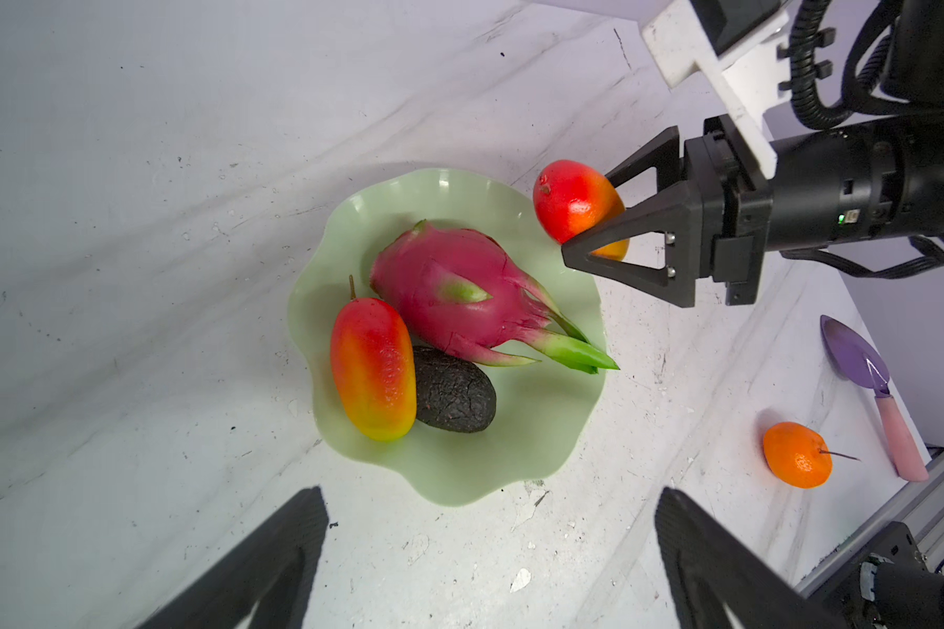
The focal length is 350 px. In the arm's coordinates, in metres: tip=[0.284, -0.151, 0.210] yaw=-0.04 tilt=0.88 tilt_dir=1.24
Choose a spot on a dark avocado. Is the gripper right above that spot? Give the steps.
Dark avocado: pixel (456, 396)
Going straight down, the gripper lands at: (418, 483)
Gap right in the image ~ 0.023 m
Gap up in the image ~ 0.050 m
Image right, in the arm's axes = (cos(yaw), sin(yaw)) = (cos(-0.04), sin(-0.04)) = (0.999, -0.040)
Image up, in the arm's axes = (-sin(yaw), cos(yaw)) = (0.040, 0.999)
Move = gap right * image right + gap up * image up = 0.023 * (0.999, -0.040) + 0.050 * (0.040, 0.999) = (0.025, 0.049) m
Goal = tip + move = (0.284, -0.151) + (0.025, 0.049) = (0.309, -0.102) m
Length of the move = sqrt(0.025**2 + 0.049**2) = 0.055 m
Lined up (within 0.02 m)? 0.055 >= 0.02, so no
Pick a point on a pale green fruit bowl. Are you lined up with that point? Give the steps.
Pale green fruit bowl: pixel (456, 466)
Going straight down, the gripper lands at: (418, 483)
Gap right in the image ~ 0.027 m
Gap up in the image ~ 0.008 m
Image right, in the arm's axes = (cos(yaw), sin(yaw)) = (cos(-0.04), sin(-0.04)) = (0.999, -0.040)
Image up, in the arm's axes = (-sin(yaw), cos(yaw)) = (0.040, 0.999)
Move = gap right * image right + gap up * image up = 0.027 * (0.999, -0.040) + 0.008 * (0.040, 0.999) = (0.027, 0.007) m
Goal = tip + move = (0.284, -0.151) + (0.027, 0.007) = (0.311, -0.144) m
Length of the move = sqrt(0.027**2 + 0.007**2) = 0.028 m
Lined up (within 0.02 m)? 0.028 >= 0.02, so no
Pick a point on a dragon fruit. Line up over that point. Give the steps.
Dragon fruit: pixel (446, 276)
Going straight down, the gripper lands at: (418, 483)
Gap right in the image ~ 0.005 m
Gap up in the image ~ 0.112 m
Image right, in the arm's axes = (cos(yaw), sin(yaw)) = (cos(-0.04), sin(-0.04)) = (0.999, -0.040)
Image up, in the arm's axes = (-sin(yaw), cos(yaw)) = (0.040, 0.999)
Move = gap right * image right + gap up * image up = 0.005 * (0.999, -0.040) + 0.112 * (0.040, 0.999) = (0.009, 0.112) m
Goal = tip + move = (0.284, -0.151) + (0.009, 0.112) = (0.293, -0.039) m
Length of the move = sqrt(0.009**2 + 0.112**2) = 0.112 m
Lined up before the move (within 0.02 m)? 0.112 >= 0.02, so no
